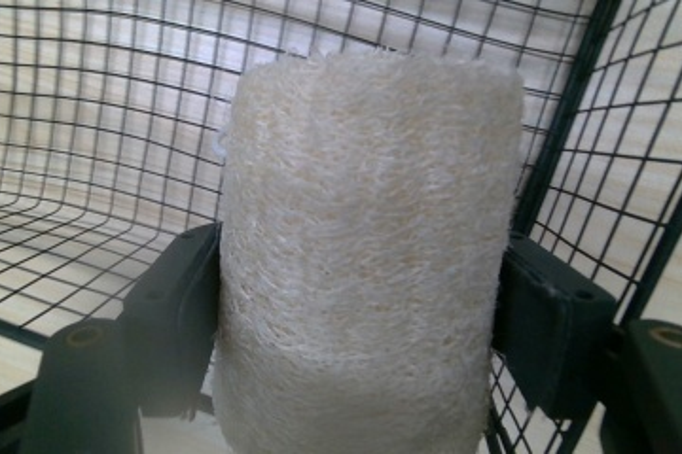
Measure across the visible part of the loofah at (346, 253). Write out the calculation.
True size ≈ 5.3 cm
Edges: (220, 249), (500, 260)
Size in the image = sqrt((500 - 220)^2 + (260 - 249)^2) = 280 px
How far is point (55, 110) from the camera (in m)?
0.194
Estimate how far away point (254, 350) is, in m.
0.077
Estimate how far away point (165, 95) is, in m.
0.180
